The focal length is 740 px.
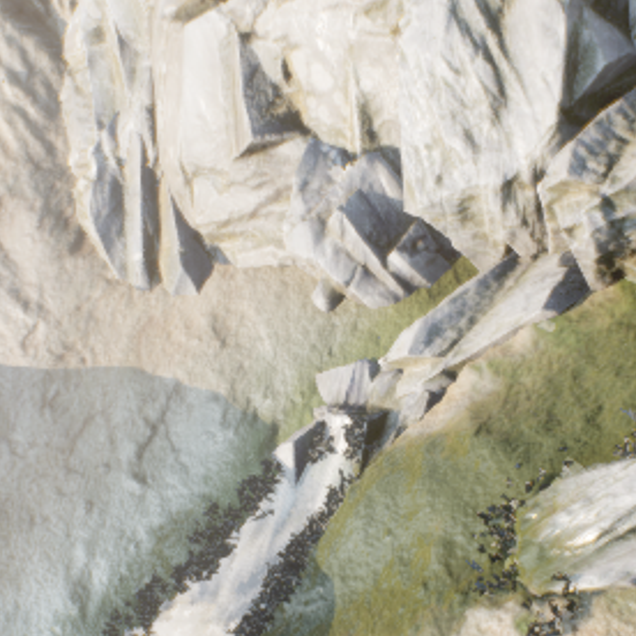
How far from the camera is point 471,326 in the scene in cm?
1670

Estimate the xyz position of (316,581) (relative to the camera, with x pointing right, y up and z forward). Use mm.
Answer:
(-25, -5753, 15258)

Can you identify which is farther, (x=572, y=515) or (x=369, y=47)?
(x=369, y=47)

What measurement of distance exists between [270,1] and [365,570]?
1546 cm

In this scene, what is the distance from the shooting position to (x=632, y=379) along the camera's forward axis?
12.5 meters

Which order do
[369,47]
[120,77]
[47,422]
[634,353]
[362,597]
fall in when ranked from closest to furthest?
[634,353] → [362,597] → [369,47] → [47,422] → [120,77]

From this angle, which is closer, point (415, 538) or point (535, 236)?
point (415, 538)

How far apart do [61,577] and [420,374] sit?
12886mm

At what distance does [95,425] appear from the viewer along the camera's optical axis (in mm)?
24267

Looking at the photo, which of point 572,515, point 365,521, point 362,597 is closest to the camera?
point 572,515

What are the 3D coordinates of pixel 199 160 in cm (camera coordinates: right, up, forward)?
(-367, 470, 2423)

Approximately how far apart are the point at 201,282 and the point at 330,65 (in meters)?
7.88

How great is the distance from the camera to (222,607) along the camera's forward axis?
1737cm

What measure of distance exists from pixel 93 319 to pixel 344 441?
12.7 m

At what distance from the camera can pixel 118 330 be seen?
2579cm

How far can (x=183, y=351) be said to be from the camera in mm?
23682

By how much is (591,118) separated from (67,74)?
75.1 ft

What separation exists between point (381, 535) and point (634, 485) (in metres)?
5.48

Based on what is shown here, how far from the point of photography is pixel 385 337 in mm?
18914

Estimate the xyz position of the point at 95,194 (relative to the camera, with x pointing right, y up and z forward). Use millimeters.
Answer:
(-8027, 4207, 28063)

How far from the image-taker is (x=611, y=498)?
1066 cm

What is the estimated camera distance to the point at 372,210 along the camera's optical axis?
1979cm

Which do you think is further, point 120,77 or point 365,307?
point 120,77
